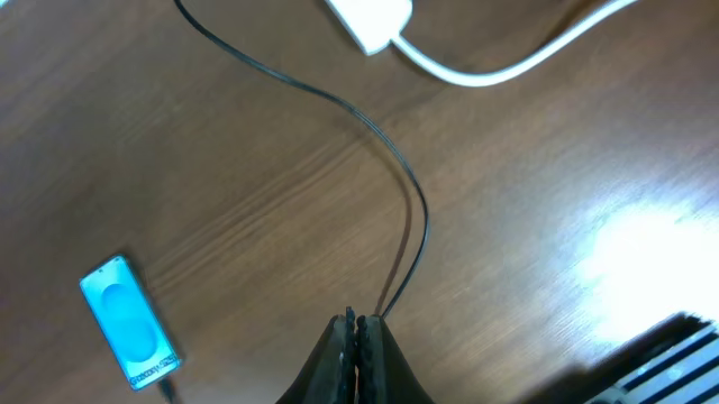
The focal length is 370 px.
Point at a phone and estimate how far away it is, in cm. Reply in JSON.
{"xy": [130, 327], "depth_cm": 41.6}
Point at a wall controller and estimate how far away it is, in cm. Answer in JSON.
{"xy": [375, 18], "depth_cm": 36.5}
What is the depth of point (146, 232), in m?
0.423
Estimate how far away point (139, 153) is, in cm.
42.8
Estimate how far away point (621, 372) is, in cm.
34.8
